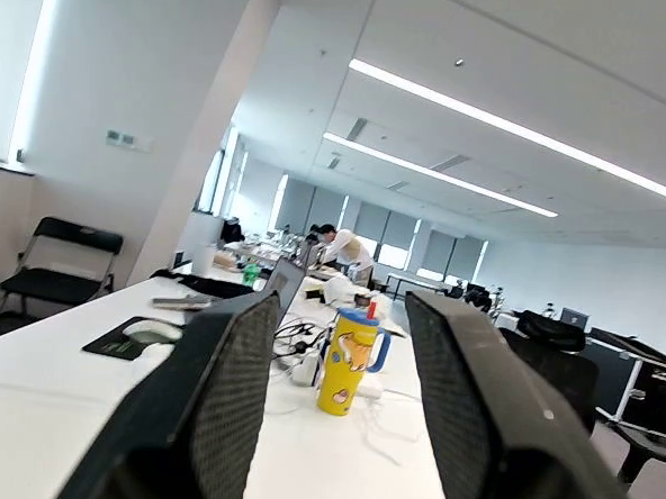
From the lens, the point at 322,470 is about 48.2 cm away.
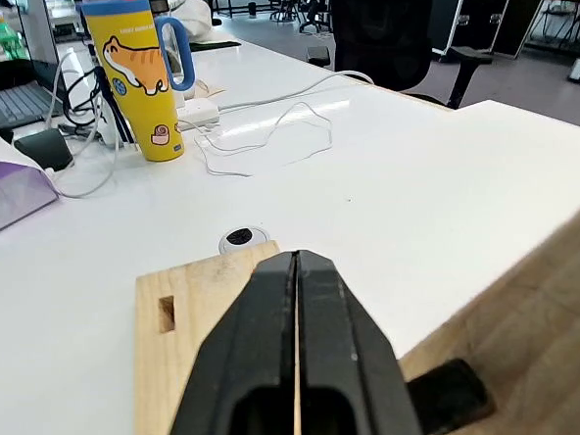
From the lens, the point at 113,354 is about 22.5 cm away.
